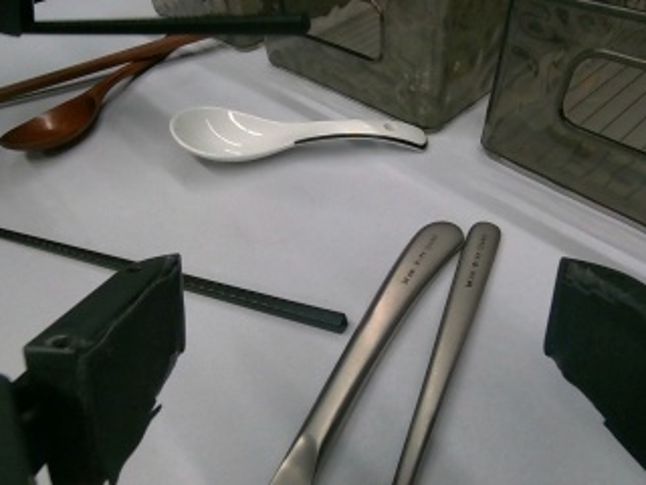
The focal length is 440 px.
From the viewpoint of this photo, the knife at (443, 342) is 15.1 centimetres away.
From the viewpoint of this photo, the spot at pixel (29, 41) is 40.1 centimetres away.
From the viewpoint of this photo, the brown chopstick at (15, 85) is 31.9 centimetres away.
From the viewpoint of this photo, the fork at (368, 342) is 15.4 centimetres away.
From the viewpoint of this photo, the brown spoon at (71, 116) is 27.3 centimetres away.
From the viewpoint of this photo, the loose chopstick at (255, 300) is 17.5 centimetres away.
